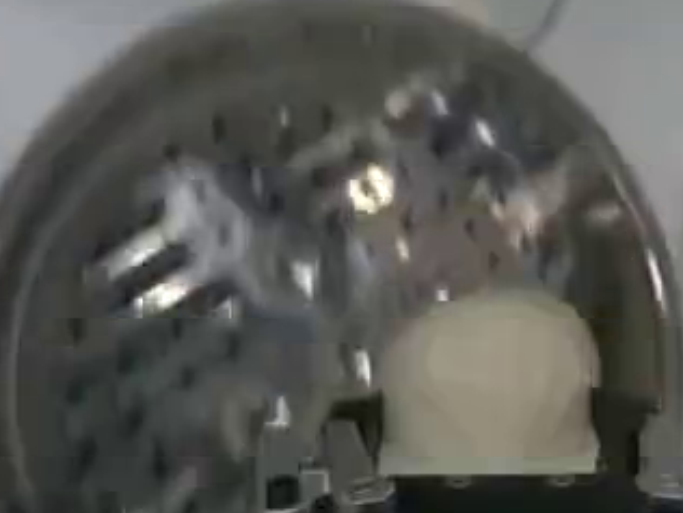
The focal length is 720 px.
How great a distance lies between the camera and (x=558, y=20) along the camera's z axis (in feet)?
1.923

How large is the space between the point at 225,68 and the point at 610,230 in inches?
7.72

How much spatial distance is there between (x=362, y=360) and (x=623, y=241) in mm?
140

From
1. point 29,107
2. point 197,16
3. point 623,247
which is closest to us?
point 197,16

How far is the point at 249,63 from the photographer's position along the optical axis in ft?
1.092

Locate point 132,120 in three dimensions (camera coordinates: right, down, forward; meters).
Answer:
(-0.085, -0.057, 0.317)

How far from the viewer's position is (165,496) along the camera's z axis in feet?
1.041

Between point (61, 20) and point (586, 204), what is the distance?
36.7cm

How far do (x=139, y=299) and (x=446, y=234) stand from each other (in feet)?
0.481

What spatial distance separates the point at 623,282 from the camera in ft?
1.091

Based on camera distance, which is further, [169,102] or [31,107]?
[31,107]

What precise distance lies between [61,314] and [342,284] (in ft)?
0.393

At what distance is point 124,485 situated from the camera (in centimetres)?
31.3

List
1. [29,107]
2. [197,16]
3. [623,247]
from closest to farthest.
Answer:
[197,16] → [623,247] → [29,107]

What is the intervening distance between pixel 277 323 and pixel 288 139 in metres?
0.089

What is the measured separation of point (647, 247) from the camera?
1.059 feet

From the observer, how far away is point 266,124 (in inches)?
13.94

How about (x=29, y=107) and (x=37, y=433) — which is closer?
(x=37, y=433)

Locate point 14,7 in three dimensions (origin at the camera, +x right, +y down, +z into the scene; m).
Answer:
(-0.209, -0.161, 0.500)

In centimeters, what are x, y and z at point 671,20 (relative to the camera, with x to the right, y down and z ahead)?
(30.2, -21.7, 61.4)

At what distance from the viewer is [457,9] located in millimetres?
565

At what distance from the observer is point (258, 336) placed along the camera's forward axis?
0.338 meters

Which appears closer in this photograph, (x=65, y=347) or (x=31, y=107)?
(x=65, y=347)
